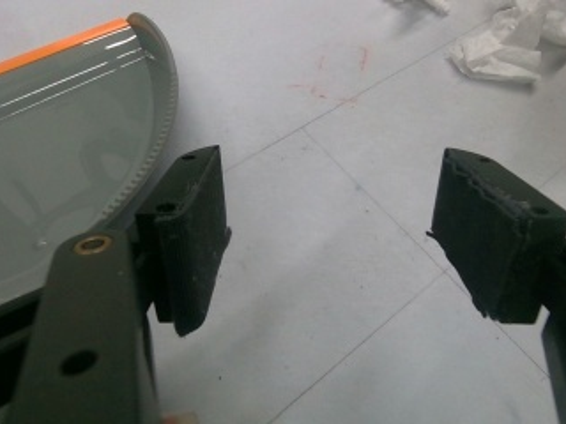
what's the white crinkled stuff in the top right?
crumpled tissue or paper
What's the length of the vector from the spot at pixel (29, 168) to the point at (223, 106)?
roughly 3.6 in
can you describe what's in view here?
two black gripper fingers are open over a pale surface with thin lines and a few faint orange marks. on the left there's a grey, shiny object with a curved rim and an orange edge. some crumpled white paper or tissue lies at the top right.
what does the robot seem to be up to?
it might be tidying up the crumpled white bits, but the gripper is open and empty so it's hard to be sure.
